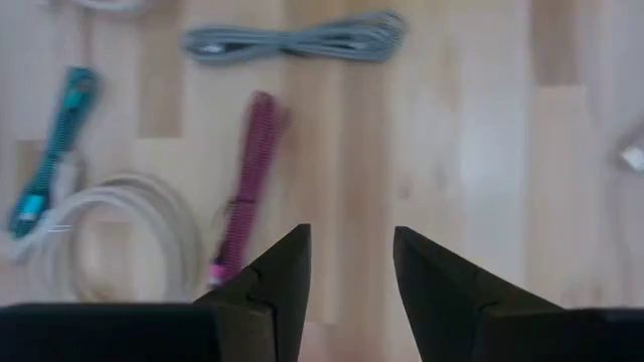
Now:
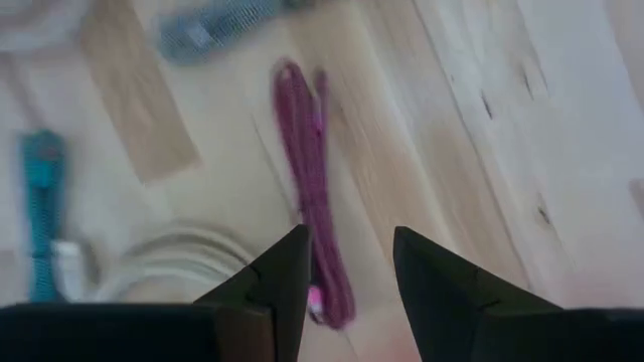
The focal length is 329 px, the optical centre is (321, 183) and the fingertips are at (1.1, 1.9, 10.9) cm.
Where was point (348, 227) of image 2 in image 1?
[264, 229]
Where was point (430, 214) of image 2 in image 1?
[326, 247]
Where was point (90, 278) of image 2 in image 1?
[73, 187]
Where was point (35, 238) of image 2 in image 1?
[51, 145]
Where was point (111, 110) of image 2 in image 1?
[140, 75]
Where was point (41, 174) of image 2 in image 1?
[75, 98]
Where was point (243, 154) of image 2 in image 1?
[212, 144]
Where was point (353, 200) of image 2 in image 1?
[274, 213]
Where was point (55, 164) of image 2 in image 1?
[85, 96]
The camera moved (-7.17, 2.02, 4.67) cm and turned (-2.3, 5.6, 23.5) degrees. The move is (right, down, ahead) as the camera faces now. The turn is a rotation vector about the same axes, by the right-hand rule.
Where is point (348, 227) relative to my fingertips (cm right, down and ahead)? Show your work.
In image 1: (264, 229)
Lens distortion: small
Corrected for the turn = (264, 229) rotated by (2.3, -5.6, -23.5) degrees = (252, 242)
Shift in x = 252 - 348 = -96 px
Pixels from centre = 252 - 321 = -69 px
Depth = (focal length * move right - pixels from centre * move ahead) / shift = (329 * (-7.17) - (-69) * 4.67) / (-96) = (-2358.93 - (-322.23)) / (-96) = -2036.7 / (-96) = 21.2 cm
Right of the camera = (x - centre x) * depth / focal length = (348 - 321) * 21.2 / 329 = 1.7 cm
Down from the camera = (y - centre y) * depth / focal length = (227 - 183) * 21.2 / 329 = 2.8 cm
From the fingertips = (right, down, depth) - fingertips = (1.7, 2.8, 21.2) - (1.1, 1.9, 10.9) = (0.6, 0.9, 10.3) cm
Is that point where the fingertips would close? no
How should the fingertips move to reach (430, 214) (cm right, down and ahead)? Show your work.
In image 1: (326, 247)
Lens distortion: small
Corrected for the turn = (326, 247) rotated by (2.3, -5.6, -23.5) degrees = (317, 233)
Shift in x = 317 - 430 = -113 px
Pixels from centre = 317 - 321 = -4 px
Depth = (focal length * move right - pixels from centre * move ahead) / shift = (329 * (-7.17) - (-4) * 4.67) / (-113) = (-2358.93 - (-18.68)) / (-113) = -2340.25 / (-113) = 20.7 cm
Right of the camera = (x - centre x) * depth / focal length = (430 - 321) * 20.7 / 329 = 6.9 cm
Down from the camera = (y - centre y) * depth / focal length = (214 - 183) * 20.7 / 329 = 2.0 cm
From the fingertips = (right, down, depth) - fingertips = (6.9, 2.0, 20.7) - (1.1, 1.9, 10.9) = (5.8, 0.1, 9.8) cm
Is that point where the fingertips would close? no
